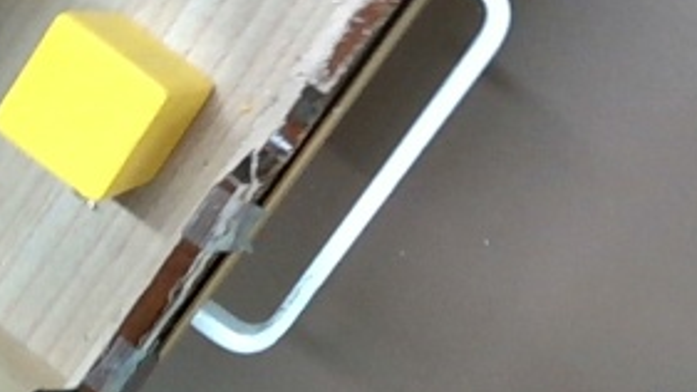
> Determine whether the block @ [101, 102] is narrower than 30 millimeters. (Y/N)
N
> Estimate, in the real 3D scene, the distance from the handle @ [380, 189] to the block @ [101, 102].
102 millimeters
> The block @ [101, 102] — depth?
331 millimeters
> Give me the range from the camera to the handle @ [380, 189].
341 millimeters
